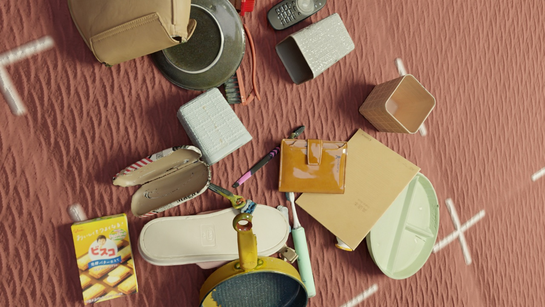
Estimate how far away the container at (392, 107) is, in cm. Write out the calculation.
Opposite edges: (421, 83), (377, 129)
Real span ≈ 13.0 cm
Span in the image = √((421 - 377)² + (129 - 83)²) = 64 px
Focal length ≈ 390 px
Depth = focal length × real span / span in the image = 390 × 13.0 / 64 = 79.2 cm
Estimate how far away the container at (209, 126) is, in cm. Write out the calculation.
Opposite edges: (194, 98), (230, 153)
Real span ≈ 11.8 cm
Span in the image = √((230 - 194)² + (153 - 98)²) = 66 px
Depth = focal length × real span / span in the image = 390 × 11.8 / 66 = 69.7 cm
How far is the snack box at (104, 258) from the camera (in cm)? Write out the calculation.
Opposite edges: (97, 217), (111, 298)
Real span ≈ 14.2 cm
Span in the image = √((111 - 97)² + (298 - 217)²) = 82 px
Depth = focal length × real span / span in the image = 390 × 14.2 / 82 = 67.5 cm
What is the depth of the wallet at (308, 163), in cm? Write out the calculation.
Opposite edges: (279, 166), (346, 166)
Real span ≈ 12.9 cm
Span in the image = 346 - 279 = 67 px
Depth = focal length × real span / span in the image = 390 × 12.9 / 67 = 75.1 cm
